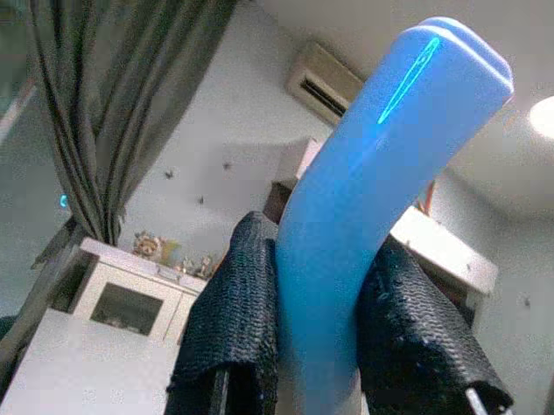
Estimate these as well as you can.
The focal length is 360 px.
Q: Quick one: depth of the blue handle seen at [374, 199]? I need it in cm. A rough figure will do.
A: Approximately 7 cm
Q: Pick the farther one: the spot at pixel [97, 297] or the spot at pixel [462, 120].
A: The spot at pixel [97, 297]
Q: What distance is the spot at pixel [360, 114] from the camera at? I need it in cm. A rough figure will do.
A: Approximately 7 cm
